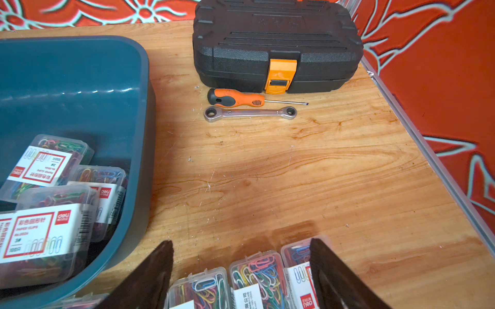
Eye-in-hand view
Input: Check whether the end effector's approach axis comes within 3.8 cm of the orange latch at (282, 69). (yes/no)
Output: No.
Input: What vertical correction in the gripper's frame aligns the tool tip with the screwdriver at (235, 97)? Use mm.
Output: up by 41
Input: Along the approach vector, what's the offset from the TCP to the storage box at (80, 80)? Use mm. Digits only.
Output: 187
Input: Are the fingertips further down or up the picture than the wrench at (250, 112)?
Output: Down.
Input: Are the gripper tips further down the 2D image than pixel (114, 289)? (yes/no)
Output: No.
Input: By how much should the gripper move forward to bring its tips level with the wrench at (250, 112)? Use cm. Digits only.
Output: 19.5
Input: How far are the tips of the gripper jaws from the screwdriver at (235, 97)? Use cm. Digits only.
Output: 19.7
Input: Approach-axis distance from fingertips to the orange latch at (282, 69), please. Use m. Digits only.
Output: 0.193
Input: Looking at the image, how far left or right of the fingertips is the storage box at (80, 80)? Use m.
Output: left by 0.224
